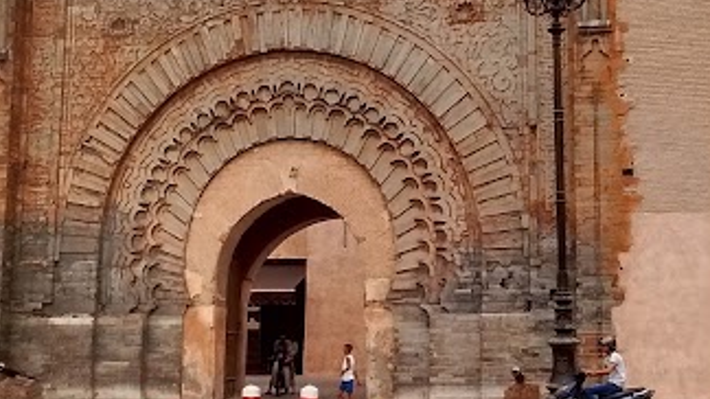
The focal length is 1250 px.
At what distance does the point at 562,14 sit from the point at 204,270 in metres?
5.52

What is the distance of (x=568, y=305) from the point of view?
11989mm

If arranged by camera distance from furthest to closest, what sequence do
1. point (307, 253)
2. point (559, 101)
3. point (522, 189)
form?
point (307, 253)
point (522, 189)
point (559, 101)

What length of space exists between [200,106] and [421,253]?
3.39 meters

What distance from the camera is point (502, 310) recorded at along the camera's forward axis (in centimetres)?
1426

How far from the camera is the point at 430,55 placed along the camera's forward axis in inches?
587

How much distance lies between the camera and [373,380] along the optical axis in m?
14.8

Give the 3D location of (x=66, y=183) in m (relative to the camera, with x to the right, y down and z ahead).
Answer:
(-3.61, -0.21, 15.84)

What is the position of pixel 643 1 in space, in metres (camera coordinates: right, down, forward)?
(3.34, -2.30, 14.26)

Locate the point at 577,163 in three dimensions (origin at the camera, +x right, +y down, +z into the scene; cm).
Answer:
(255, -41, 1420)

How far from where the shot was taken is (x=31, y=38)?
16240 mm

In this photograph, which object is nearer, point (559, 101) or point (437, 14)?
point (559, 101)

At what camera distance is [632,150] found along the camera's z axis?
14.1 meters

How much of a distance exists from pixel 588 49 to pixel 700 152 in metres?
1.74

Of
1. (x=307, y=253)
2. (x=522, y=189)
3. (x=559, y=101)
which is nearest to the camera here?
(x=559, y=101)

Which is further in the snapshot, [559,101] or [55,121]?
[55,121]

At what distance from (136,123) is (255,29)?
74.7 inches

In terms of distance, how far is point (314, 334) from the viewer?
94.7 ft

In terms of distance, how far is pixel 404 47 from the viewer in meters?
15.0

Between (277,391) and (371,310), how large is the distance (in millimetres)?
6333

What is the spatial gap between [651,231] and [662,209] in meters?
0.28

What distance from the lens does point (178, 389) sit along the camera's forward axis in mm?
15298

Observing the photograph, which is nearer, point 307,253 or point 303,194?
point 303,194
